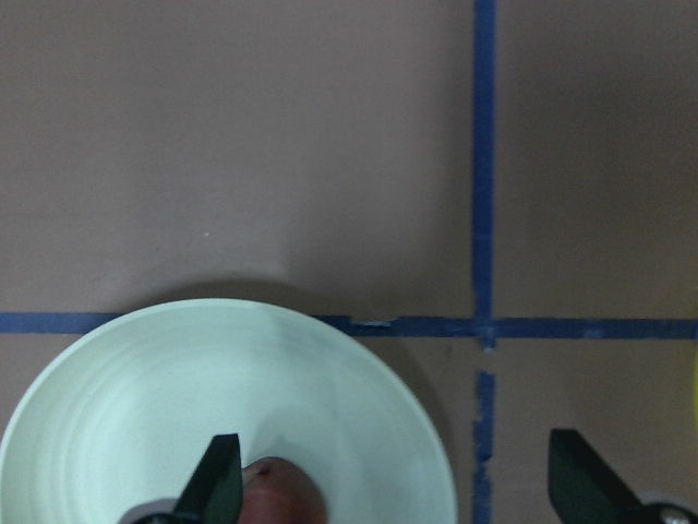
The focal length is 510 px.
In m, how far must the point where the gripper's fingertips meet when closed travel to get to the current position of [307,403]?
0.082

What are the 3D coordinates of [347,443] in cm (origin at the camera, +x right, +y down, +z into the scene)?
(-0.2, 8.4, 23.7)

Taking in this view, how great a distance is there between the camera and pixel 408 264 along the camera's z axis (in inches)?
9.23

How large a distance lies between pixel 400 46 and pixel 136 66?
0.117 metres

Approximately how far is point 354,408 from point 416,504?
0.052 m

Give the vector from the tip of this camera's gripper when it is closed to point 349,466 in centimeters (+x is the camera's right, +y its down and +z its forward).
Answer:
(-1.4, 3.8, 7.8)

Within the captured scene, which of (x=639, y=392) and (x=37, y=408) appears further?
(x=639, y=392)

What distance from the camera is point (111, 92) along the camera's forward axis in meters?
0.224

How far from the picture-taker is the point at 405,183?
0.757 ft

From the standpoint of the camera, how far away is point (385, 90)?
226 mm

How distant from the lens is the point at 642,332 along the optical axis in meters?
0.240

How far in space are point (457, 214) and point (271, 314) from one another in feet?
0.314

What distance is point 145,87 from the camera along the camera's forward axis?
0.224 metres

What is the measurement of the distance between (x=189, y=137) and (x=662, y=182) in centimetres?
21.7

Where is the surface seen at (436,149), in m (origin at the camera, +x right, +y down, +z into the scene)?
(0.038, -0.052, 0.229)

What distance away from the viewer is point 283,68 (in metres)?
0.224

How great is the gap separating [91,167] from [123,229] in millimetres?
31

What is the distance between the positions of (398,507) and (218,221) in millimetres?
156

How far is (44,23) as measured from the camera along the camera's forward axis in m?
0.220

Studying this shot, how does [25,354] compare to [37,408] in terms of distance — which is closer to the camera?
[37,408]

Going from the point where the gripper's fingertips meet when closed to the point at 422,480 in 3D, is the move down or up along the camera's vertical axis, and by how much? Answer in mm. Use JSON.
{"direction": "down", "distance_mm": 39}

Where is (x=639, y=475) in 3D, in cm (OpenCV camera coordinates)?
(14.2, 10.4, 24.8)

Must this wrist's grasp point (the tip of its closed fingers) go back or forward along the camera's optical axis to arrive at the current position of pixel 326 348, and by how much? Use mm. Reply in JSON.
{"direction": "forward", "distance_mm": 60}

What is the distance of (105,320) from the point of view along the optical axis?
235 millimetres
